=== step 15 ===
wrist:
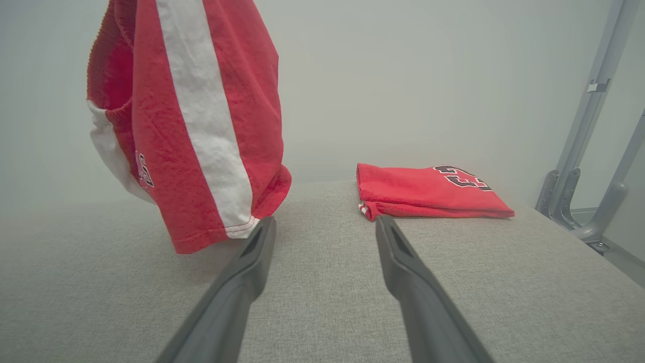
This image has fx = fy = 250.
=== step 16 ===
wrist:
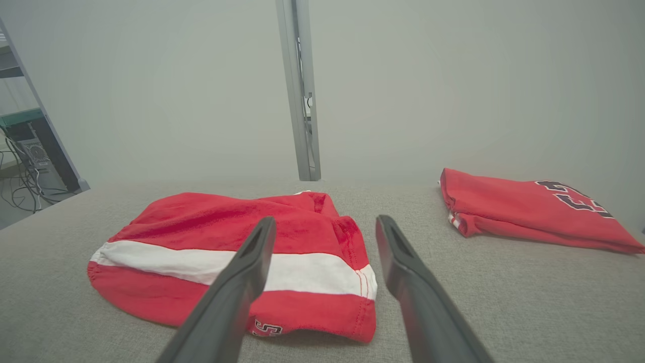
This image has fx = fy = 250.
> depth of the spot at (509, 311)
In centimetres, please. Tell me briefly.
20.5 cm.
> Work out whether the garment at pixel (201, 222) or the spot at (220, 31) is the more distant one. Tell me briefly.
That's the spot at (220, 31).
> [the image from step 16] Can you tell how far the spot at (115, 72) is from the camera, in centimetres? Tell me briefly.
Estimated at 74.2 cm.
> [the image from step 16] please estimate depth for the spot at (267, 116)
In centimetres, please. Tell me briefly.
I'd say 72.5 cm.
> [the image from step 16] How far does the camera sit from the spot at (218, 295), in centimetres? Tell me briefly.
6.7 cm, roughly.
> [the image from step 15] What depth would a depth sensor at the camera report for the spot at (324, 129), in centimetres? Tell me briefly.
The depth is 71.5 cm.
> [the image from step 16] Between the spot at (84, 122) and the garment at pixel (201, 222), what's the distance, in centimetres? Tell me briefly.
Estimated: 97.3 cm.
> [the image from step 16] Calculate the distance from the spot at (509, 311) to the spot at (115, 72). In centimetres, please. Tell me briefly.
About 108.4 cm.
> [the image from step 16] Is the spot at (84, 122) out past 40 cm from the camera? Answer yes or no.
yes
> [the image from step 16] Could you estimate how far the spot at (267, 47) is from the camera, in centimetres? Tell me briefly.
Somewhere near 63.9 cm.
